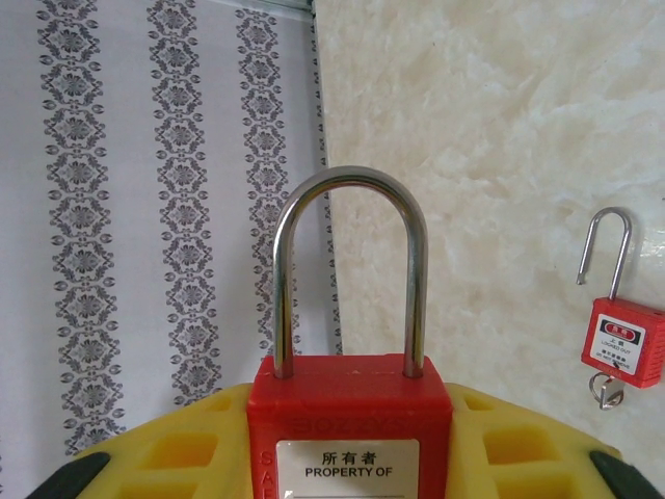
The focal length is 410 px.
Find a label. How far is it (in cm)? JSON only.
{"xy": [315, 468], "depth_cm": 7.7}
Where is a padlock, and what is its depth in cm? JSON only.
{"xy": [345, 425], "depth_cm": 7.5}
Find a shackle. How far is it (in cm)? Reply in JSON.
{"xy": [336, 177], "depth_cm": 7.8}
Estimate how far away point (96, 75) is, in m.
0.561
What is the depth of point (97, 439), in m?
0.540
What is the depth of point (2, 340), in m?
0.499
